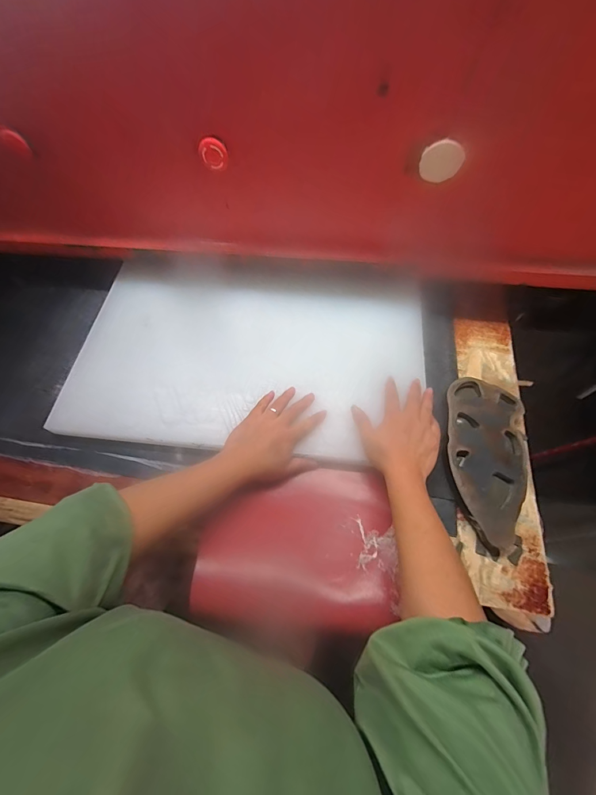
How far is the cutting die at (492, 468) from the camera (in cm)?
48.5
